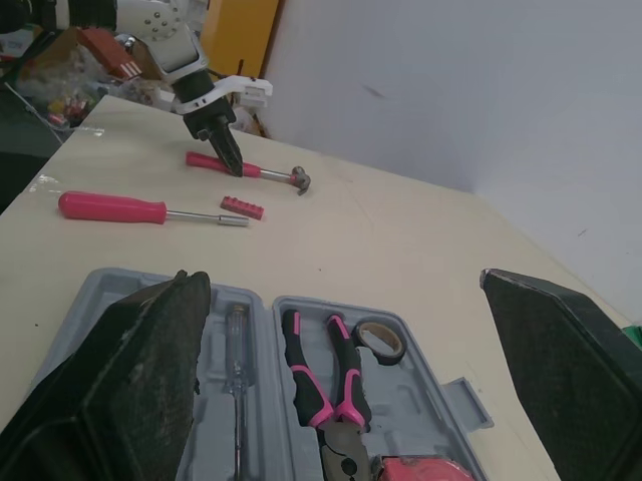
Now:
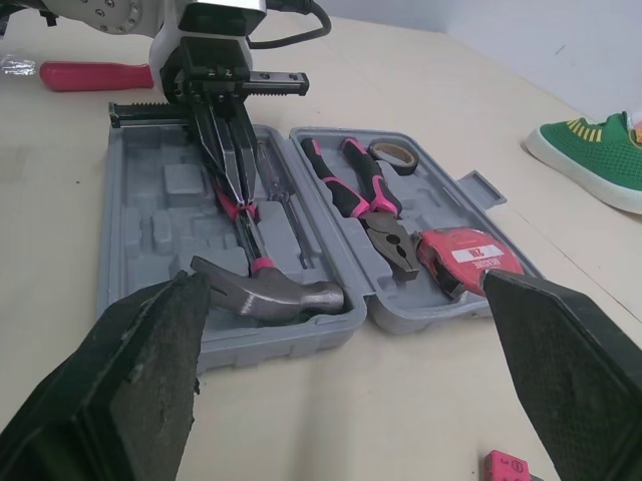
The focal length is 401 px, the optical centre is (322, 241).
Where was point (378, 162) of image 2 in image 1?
[360, 350]
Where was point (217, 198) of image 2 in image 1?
hidden
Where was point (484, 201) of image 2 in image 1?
[468, 421]
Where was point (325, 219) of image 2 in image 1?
[275, 429]
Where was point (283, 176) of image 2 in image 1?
[250, 357]
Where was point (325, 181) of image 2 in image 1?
[293, 370]
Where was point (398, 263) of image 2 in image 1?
out of view
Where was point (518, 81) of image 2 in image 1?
[535, 253]
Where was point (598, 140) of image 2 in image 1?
hidden
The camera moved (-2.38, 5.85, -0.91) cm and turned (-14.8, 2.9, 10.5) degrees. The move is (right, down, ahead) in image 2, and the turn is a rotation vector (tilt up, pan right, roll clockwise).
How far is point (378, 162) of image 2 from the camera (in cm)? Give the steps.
Match in image 1: (360, 350)
Lens distortion: small
Without the rotation = (360, 350) rotated by (14.8, -2.9, -10.5) degrees = (348, 238)
Disparity in y = 238 − 162 = 76 px
Pixels from centre = 238 − 241 = -3 px
Depth = (focal length × move down − pixels from centre × move ahead) / disparity = (401 × 5.85 − (-3) × (-0.91)) / 76 = (2345.85 − 2.73) / 76 = 2343.12 / 76 = 30.8 cm
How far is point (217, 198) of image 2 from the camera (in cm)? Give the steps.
Match in image 1: hidden, so can't triangulate
Depth by eye ≈ 24.2 cm
